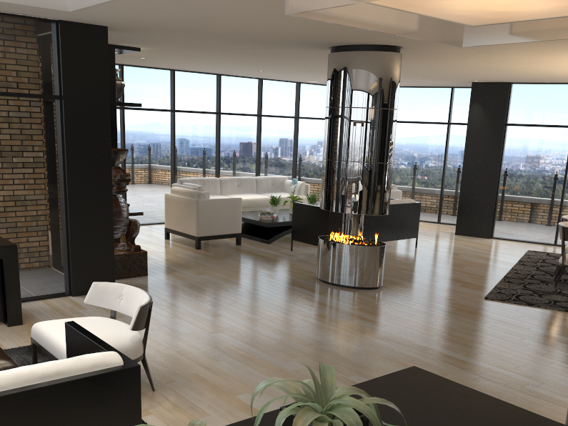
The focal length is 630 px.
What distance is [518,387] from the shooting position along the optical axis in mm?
4663

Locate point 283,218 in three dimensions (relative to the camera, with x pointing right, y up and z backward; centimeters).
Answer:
(-1, -10, -1066)

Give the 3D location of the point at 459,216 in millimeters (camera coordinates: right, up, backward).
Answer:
(3268, -67, -11863)

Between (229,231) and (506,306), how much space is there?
444 cm

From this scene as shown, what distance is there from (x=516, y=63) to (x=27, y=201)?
611 centimetres

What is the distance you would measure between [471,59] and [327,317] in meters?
3.95

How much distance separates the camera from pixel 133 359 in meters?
4.13

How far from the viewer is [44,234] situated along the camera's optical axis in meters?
6.50

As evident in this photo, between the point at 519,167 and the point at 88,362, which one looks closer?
the point at 88,362

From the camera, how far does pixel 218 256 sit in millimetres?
9078

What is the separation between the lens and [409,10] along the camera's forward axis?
1.28 metres

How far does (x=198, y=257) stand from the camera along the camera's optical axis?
29.3 feet

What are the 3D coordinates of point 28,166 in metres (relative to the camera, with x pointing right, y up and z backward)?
(-2.53, 0.45, -6.34)

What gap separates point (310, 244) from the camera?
9339mm

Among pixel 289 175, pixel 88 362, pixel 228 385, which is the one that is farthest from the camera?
pixel 289 175

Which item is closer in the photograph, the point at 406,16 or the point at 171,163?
the point at 406,16

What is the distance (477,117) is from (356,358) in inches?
299

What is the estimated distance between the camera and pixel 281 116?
1330 cm

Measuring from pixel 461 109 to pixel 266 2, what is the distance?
880 centimetres

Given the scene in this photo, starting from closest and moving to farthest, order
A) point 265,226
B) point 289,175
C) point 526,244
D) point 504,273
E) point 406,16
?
point 406,16
point 504,273
point 265,226
point 526,244
point 289,175

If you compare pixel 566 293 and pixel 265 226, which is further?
pixel 265 226

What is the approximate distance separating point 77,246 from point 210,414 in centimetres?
328

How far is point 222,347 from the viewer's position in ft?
17.4
